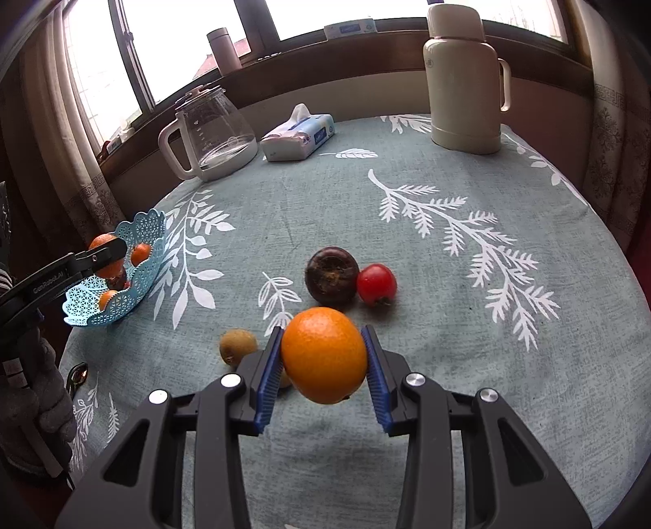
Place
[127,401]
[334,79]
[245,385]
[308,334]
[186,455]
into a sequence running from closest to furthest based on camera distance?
[245,385] < [308,334] < [186,455] < [127,401] < [334,79]

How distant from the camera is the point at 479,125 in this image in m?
0.270

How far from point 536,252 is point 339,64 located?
1.944ft

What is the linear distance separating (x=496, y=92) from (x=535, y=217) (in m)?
0.211

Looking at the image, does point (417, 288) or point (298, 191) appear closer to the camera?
point (417, 288)

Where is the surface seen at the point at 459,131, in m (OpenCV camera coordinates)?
(0.204, -0.205, 0.291)

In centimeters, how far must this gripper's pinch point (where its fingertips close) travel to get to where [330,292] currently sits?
5.3

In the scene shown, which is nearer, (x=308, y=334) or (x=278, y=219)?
(x=308, y=334)

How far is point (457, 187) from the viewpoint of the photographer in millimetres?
246

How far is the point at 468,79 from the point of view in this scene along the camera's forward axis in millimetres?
227

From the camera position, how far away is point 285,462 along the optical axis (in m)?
0.112

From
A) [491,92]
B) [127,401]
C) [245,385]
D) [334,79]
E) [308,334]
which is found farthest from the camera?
[334,79]

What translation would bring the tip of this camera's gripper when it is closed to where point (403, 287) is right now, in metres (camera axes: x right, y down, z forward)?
(0.059, -0.022, 0.053)

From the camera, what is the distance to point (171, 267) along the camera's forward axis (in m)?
0.285

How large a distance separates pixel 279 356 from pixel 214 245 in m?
0.230

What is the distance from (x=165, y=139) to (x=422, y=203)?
47.1cm

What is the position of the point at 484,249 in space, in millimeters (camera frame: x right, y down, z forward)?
(137, -16, 181)

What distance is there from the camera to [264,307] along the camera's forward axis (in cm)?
20.5

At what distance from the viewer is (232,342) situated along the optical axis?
0.527ft

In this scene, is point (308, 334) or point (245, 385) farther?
point (308, 334)

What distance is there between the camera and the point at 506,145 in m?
0.296

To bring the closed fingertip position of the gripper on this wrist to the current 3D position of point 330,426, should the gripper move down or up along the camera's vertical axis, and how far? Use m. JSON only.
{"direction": "down", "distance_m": 0.055}

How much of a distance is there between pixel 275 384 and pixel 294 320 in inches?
1.17

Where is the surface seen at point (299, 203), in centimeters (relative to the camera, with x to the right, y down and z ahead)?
(-2.9, -7.9, 29.9)

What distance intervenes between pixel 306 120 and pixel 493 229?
381mm

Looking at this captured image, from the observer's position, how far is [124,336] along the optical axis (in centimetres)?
21.8

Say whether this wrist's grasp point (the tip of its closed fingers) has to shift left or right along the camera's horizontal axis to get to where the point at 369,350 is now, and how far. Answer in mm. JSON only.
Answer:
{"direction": "right", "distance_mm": 18}
